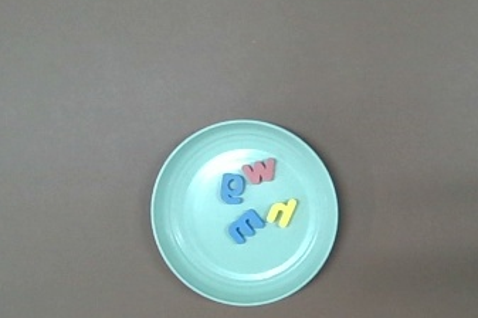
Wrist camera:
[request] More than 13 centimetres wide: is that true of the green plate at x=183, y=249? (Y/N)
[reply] Y
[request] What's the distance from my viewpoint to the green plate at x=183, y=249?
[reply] 61 centimetres
